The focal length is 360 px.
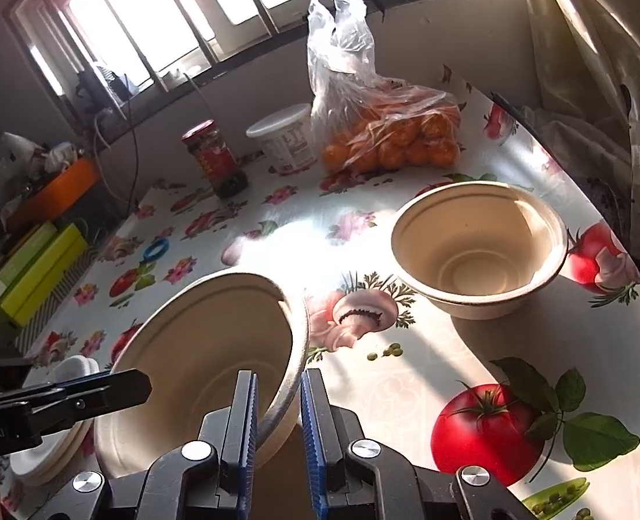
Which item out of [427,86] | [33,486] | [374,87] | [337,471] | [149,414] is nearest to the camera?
[337,471]

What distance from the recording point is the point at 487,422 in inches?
6.87

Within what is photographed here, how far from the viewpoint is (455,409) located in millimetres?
190

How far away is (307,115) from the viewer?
0.532 metres

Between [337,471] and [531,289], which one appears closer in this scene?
[337,471]

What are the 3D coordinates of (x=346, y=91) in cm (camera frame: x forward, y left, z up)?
(44.3, -4.1, 22.7)

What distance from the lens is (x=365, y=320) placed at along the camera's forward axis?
27.5 centimetres

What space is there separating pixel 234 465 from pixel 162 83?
2.640ft

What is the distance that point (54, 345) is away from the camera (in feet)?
1.507

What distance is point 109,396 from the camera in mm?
134

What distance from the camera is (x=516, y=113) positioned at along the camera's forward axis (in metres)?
0.411

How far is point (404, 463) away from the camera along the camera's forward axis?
0.232 ft

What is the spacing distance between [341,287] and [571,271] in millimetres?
198

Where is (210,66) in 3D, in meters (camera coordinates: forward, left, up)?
(0.637, 0.213, 0.408)

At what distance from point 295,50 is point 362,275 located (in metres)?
0.499

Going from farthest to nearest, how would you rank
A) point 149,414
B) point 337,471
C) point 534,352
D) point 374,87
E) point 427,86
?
point 427,86 → point 374,87 → point 534,352 → point 149,414 → point 337,471

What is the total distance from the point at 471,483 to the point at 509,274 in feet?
0.714

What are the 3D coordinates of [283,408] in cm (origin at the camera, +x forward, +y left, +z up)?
(11.9, 1.2, -5.3)

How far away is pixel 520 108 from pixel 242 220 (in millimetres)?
558

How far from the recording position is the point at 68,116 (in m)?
0.702

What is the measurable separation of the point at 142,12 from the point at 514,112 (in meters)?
0.744

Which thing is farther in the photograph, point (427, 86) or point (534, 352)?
point (427, 86)

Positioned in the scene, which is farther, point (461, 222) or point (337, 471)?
point (461, 222)
